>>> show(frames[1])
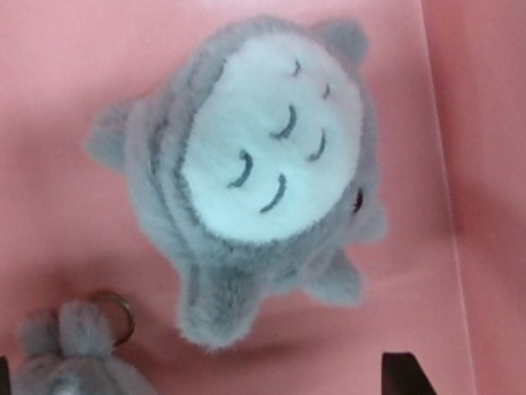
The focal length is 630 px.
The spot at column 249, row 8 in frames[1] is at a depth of 237 mm.
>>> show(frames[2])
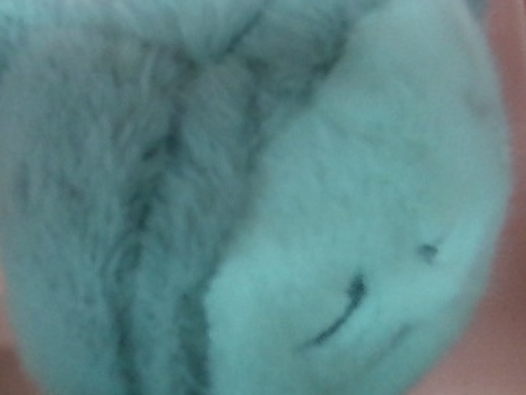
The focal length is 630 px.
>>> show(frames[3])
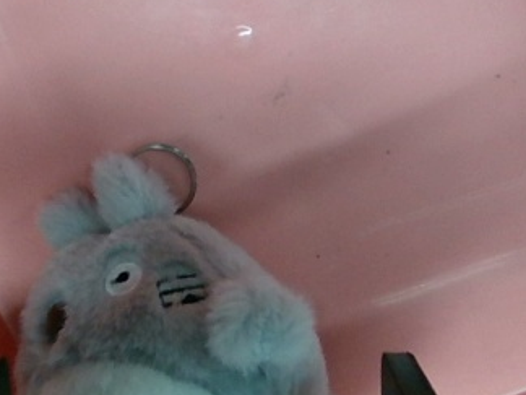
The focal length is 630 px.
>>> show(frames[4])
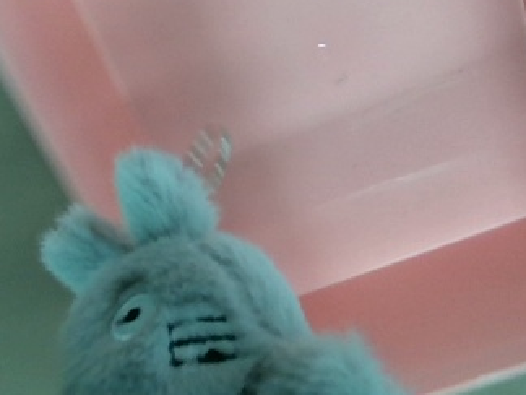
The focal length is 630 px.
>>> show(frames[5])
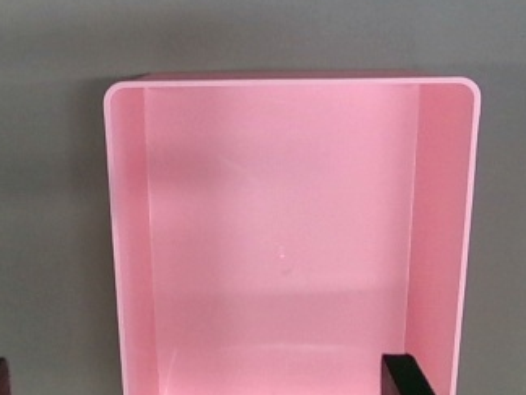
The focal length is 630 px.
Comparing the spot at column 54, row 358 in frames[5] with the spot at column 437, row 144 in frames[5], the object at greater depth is the spot at column 54, row 358 in frames[5].
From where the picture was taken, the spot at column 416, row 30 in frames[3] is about 188 mm away.
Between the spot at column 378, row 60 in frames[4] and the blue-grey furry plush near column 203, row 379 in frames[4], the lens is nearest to the blue-grey furry plush near column 203, row 379 in frames[4].
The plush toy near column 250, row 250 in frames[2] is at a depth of 82 mm.
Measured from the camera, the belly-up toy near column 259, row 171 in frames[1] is 180 mm away.
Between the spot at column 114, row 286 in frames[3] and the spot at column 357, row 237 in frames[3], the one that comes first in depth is the spot at column 114, row 286 in frames[3].
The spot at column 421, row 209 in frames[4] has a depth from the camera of 390 mm.
